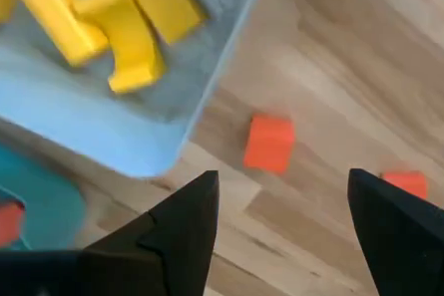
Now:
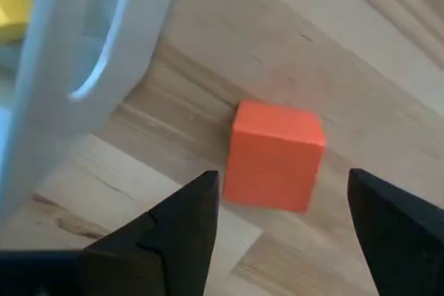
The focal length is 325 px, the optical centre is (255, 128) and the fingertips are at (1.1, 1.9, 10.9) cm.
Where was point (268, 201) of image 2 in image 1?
[266, 169]
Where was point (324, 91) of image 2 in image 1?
[297, 111]
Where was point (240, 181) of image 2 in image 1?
[253, 156]
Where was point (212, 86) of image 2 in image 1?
[240, 109]
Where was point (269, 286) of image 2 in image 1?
[266, 221]
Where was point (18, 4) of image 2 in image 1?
[156, 68]
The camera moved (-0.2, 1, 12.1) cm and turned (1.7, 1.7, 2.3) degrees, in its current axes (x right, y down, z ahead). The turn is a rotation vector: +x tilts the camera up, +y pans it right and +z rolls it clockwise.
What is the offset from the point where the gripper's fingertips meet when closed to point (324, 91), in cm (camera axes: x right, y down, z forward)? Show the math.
Match in image 1: (297, 111)
Lens distortion: small
Without the rotation = (297, 111) rotated by (-1.7, -1.7, -2.3) degrees = (287, 119)
Disparity in x = 287 - 324 = -37 px
Pixels from centre = 287 - 255 = 32 px
Depth = (focal length · move right - pixels from centre · move ahead) / disparity = (325 · (-0.2) - 32 · 12.1) / (-37) = (-65 - 387.2) / (-37) = -452.2 / (-37) = 12.2 cm
Right of the camera = (x - centre x) · depth / focal length = (324 - 255) · 12.2 / 325 = 2.6 cm
Down from the camera = (y - centre y) · depth / focal length = (91 - 128) · 12.2 / 325 = -1.4 cm
From the fingertips = (right, down, depth) - fingertips = (2.6, -1.4, 12.2) - (1.1, 1.9, 10.9) = (1.5, -3.3, 1.3) cm
Is that point where the fingertips would close? no
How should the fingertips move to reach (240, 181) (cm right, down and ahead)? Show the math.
Match in image 1: (253, 156)
Lens distortion: small, but the shift is too small to rely on once the turn is undone
Estimated depth ≈ 11.2 cm
Right of the camera = (x - centre x) · depth / focal length = (240 - 255) · 11.2 / 325 = -0.5 cm
Down from the camera = (y - centre y) · depth / focal length = (181 - 128) · 11.2 / 325 = 1.8 cm
From the fingertips = (right, down, depth) - fingertips = (-0.5, 1.8, 11.2) - (1.1, 1.9, 10.9) = (-1.6, -0.1, 0.3) cm
Is that point where the fingertips would close? yes
